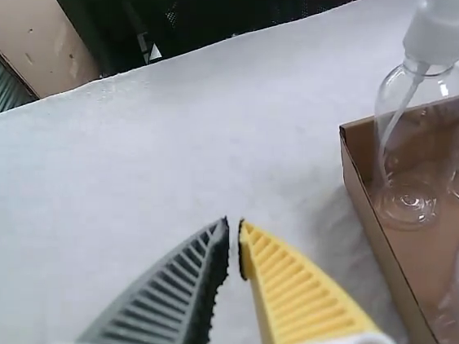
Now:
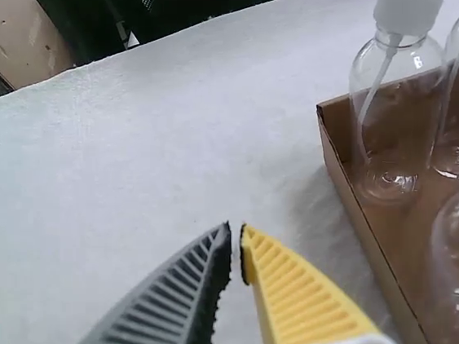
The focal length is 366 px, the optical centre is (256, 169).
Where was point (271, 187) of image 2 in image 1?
[289, 204]
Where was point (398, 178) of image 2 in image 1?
[417, 201]
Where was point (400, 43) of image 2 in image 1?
[427, 72]
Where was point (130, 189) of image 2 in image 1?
[150, 200]
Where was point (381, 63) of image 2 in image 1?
[408, 89]
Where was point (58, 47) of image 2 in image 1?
[81, 56]
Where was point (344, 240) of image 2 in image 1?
[362, 260]
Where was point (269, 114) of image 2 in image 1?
[289, 132]
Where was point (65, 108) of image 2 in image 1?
[90, 117]
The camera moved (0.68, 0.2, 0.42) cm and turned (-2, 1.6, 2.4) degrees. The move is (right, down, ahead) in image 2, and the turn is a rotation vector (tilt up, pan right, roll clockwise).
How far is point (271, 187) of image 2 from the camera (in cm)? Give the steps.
In image 1: (289, 204)
Lens distortion: small
Corrected for the turn = (289, 204) rotated by (2, -1.6, -2.4) degrees = (280, 190)
Disparity in x = 280 − 271 = 9 px, too small to triangulate
Depth by eye ≈ 24.5 cm
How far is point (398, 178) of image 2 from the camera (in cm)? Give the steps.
In image 1: (417, 201)
Lens distortion: small
Corrected for the turn = (417, 201) rotated by (2, -1.6, -2.4) degrees = (406, 181)
Disparity in x = 406 − 398 = 8 px, too small to triangulate
Depth by eye ≈ 22.0 cm
